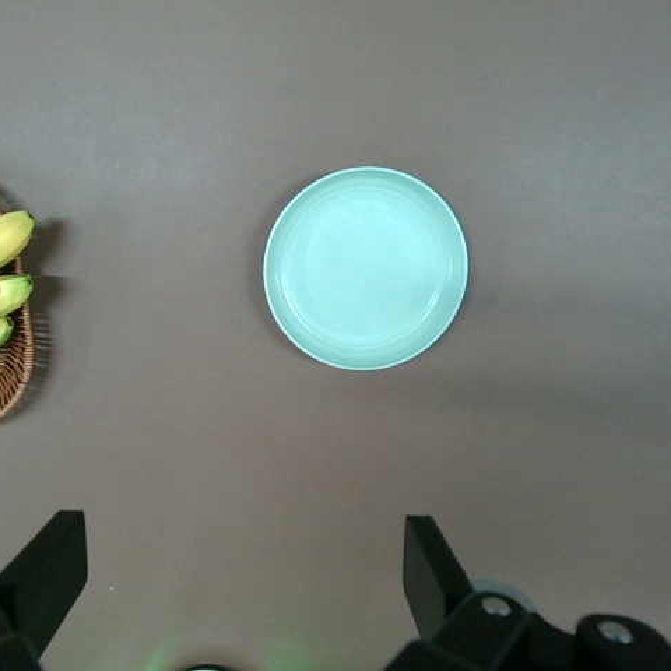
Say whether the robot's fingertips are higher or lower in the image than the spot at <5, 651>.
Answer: higher
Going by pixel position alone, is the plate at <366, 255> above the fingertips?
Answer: yes
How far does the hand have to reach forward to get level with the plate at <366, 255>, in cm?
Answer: 39.3cm
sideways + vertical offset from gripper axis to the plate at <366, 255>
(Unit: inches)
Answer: 3.8in right and 4.5in up
